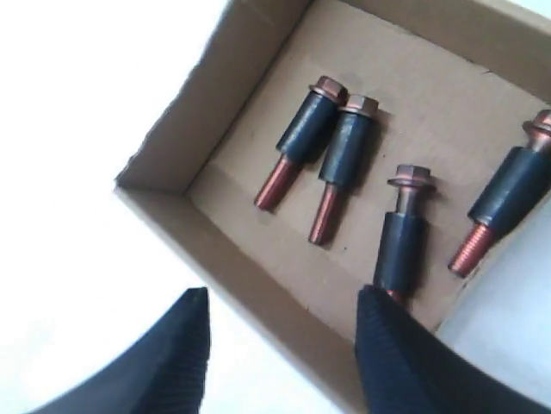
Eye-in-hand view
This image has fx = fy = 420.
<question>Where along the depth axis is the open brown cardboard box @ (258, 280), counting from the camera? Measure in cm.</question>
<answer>Roughly 21.3 cm</answer>
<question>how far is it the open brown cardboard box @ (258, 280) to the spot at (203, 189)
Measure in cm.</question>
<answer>Roughly 7.0 cm</answer>
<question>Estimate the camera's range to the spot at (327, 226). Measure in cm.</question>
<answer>Roughly 21.3 cm</answer>
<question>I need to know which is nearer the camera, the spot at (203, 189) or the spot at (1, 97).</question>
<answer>The spot at (203, 189)</answer>
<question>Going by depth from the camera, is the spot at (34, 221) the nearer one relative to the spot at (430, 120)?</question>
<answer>No</answer>
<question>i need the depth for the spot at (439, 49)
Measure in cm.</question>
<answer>Roughly 20.8 cm</answer>
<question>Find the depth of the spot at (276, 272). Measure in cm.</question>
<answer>Roughly 22.8 cm</answer>
